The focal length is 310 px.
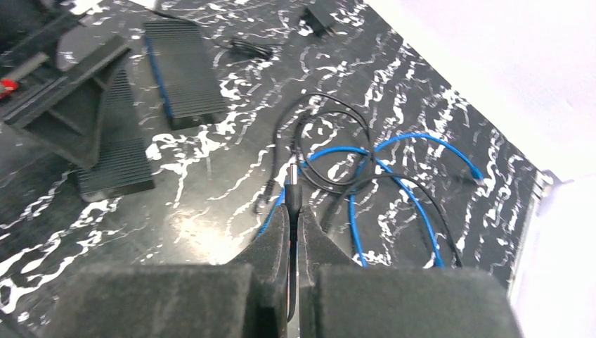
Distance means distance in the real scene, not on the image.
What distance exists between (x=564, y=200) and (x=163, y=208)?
2.397ft

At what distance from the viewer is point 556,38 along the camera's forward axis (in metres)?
0.489

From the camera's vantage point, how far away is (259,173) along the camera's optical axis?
0.393 metres

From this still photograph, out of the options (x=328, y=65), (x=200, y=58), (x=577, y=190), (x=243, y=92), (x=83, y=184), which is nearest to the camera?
(x=83, y=184)

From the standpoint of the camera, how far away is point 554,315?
461mm

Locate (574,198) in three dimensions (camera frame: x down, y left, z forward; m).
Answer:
(0.051, -0.537, 0.586)

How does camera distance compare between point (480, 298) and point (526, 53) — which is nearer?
point (480, 298)

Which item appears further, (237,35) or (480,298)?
(237,35)

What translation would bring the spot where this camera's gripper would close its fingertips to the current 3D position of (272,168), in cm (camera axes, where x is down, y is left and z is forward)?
(-2.2, 2.7, 25.4)

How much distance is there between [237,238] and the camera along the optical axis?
1.163 feet

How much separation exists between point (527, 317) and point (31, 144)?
716mm

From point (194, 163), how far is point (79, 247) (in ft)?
0.462

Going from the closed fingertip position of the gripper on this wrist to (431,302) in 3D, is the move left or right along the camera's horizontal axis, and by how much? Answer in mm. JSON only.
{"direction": "right", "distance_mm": 22}

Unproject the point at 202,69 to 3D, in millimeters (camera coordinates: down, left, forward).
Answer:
(-130, 121, 384)

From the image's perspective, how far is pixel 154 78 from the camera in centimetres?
38.2

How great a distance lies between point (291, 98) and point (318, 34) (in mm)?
149

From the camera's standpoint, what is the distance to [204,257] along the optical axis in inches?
13.16

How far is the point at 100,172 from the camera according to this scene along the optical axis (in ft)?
0.980

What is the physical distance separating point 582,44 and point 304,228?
0.618 meters

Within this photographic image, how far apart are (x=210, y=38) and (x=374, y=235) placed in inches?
14.40

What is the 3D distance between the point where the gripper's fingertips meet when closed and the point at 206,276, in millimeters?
116

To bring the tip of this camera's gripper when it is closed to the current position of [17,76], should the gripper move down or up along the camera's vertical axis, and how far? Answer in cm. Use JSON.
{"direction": "up", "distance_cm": 8.6}

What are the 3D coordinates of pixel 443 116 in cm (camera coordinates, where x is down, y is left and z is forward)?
(-10.6, -27.5, 57.7)

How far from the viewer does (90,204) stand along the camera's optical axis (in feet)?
1.015

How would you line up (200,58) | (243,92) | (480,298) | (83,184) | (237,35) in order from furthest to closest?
(237,35) > (243,92) > (200,58) > (83,184) > (480,298)

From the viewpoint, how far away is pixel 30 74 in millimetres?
221
